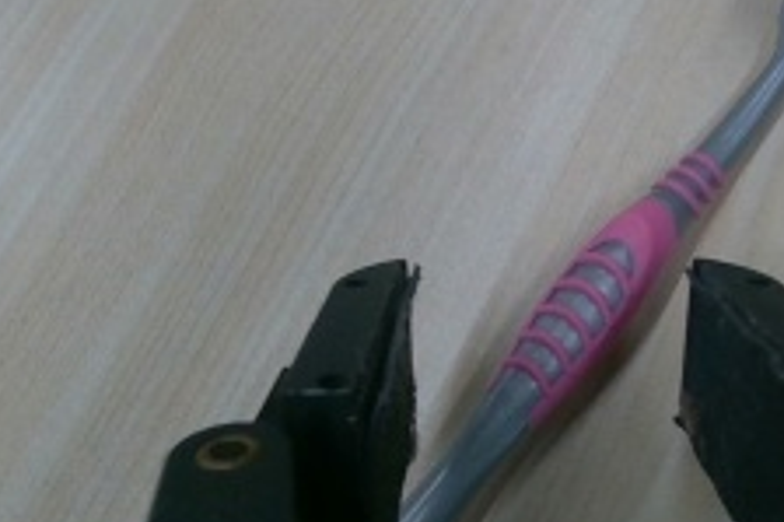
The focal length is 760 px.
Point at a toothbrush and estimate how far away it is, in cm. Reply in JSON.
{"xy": [610, 285], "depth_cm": 11.9}
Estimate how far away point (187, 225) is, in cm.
14.0
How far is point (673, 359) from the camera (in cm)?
12.3
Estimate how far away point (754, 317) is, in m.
0.08
